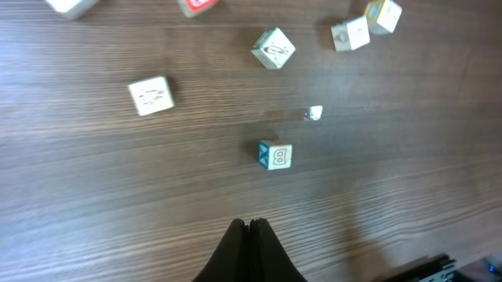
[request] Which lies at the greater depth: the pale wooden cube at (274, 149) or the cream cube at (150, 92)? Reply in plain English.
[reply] The pale wooden cube, by depth.
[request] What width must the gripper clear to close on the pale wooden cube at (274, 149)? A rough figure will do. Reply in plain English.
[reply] About 0.04 meters.
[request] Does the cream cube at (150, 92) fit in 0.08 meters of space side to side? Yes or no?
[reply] yes
